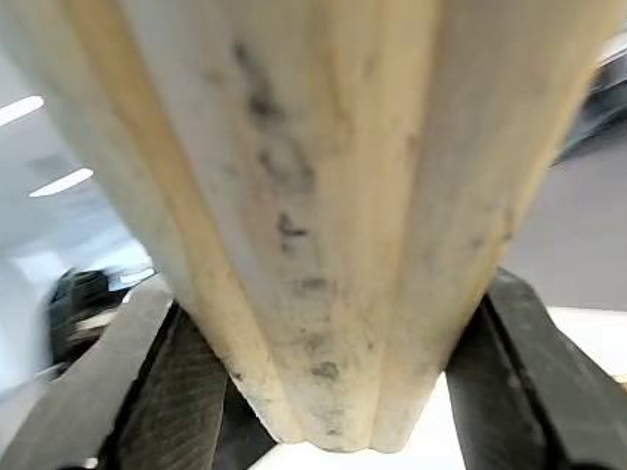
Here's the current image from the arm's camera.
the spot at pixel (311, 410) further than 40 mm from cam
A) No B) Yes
B)

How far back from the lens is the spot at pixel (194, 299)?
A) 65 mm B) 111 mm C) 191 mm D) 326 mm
A)

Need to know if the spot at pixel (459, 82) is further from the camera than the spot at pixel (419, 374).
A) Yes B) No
B)

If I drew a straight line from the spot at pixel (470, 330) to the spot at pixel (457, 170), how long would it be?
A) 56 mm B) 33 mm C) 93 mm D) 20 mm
B)

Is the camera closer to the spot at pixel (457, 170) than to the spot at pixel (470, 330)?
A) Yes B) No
A)

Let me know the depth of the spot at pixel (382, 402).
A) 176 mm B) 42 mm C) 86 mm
C)

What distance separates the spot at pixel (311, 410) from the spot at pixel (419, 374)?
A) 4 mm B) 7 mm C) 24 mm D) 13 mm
C)

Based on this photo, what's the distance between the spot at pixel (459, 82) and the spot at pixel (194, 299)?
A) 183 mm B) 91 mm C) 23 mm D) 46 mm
D)

